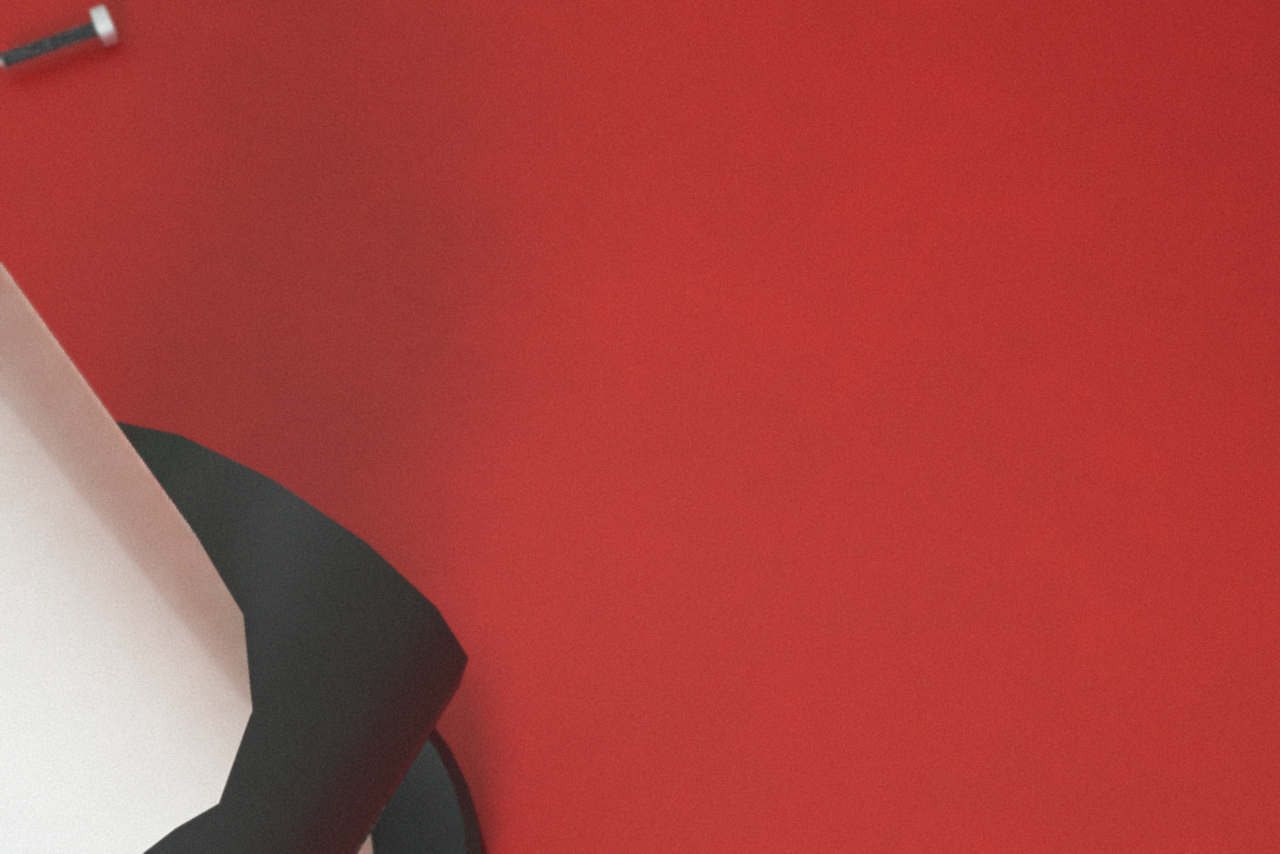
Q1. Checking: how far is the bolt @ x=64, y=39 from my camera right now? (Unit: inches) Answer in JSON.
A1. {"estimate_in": 24.8}

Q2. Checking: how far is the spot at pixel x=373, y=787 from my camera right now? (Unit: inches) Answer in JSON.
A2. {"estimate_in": 13.7}

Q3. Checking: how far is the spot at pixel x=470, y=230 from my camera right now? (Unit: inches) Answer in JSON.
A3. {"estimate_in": 23.4}

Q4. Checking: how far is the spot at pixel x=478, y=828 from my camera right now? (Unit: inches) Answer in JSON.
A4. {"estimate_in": 17.6}

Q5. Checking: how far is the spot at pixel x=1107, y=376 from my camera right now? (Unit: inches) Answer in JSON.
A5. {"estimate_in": 22.1}

